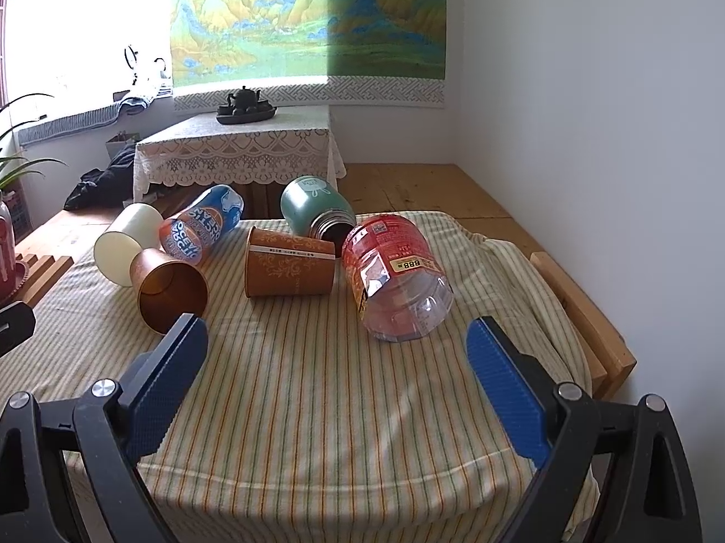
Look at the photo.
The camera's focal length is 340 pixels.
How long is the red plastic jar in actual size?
11.9 cm
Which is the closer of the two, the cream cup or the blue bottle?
the cream cup
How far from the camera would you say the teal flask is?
39.3 cm
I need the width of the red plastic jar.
7.4 cm
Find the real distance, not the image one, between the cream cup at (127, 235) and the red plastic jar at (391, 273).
28.2 cm
